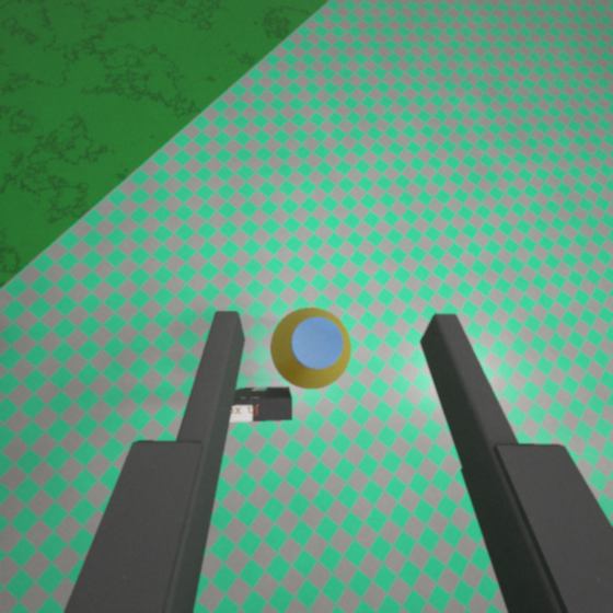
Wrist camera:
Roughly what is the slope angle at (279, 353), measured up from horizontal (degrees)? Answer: 57°.
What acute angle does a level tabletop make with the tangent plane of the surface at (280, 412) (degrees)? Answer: 0°.
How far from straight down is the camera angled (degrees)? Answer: 13°.
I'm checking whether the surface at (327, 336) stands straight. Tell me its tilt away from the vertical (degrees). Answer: 90°.
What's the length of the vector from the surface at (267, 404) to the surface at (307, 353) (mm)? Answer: 46 mm.
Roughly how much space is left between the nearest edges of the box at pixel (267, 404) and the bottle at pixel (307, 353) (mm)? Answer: 6 mm.
